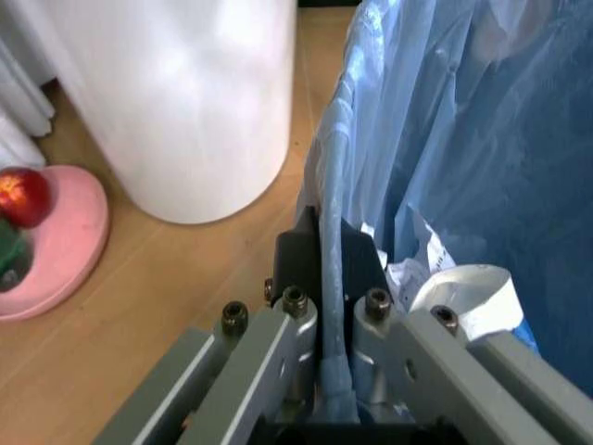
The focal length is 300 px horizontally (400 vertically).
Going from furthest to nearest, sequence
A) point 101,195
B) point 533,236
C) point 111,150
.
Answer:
point 101,195 > point 111,150 > point 533,236

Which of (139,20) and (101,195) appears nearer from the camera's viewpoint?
(139,20)

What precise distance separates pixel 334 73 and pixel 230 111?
0.385 metres

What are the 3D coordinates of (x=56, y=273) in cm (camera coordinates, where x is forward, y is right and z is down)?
(45.5, -36.5, 5.6)

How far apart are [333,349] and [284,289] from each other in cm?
2.1

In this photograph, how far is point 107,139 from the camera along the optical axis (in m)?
0.422

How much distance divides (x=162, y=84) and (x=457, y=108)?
0.957ft

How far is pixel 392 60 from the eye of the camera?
0.173m

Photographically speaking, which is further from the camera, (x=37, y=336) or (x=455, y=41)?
(x=37, y=336)

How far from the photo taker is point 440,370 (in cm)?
6.6

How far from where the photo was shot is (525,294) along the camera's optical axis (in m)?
0.225

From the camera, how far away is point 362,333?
3.39 inches

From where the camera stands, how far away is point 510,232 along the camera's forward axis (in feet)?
0.724

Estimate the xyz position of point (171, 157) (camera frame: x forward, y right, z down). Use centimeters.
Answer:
(40.3, -16.6, -6.8)

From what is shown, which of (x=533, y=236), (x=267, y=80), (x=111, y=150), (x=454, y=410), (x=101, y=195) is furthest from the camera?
(x=101, y=195)

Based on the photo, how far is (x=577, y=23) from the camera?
6.25 inches

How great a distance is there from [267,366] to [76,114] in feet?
2.350

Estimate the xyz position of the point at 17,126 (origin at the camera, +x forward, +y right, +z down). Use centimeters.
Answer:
(47.0, -43.9, -11.5)

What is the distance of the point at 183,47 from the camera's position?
30.6cm

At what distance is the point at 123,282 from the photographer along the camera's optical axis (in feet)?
1.522

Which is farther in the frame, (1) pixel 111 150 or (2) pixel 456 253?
(1) pixel 111 150

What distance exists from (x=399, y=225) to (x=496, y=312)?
95 mm

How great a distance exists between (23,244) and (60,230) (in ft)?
0.164
